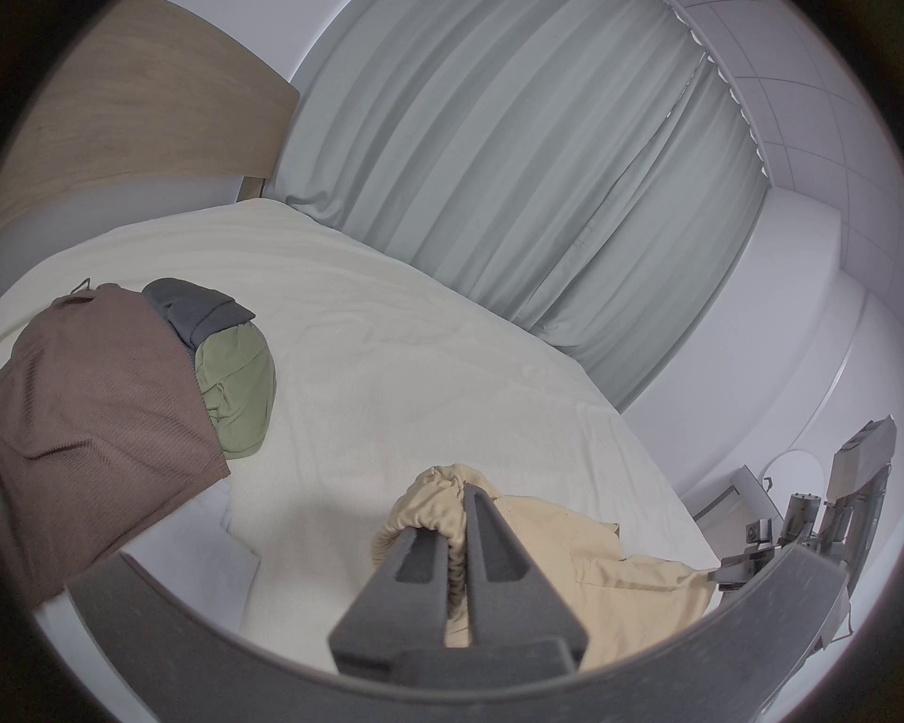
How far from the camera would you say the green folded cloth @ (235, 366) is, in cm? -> 18.9
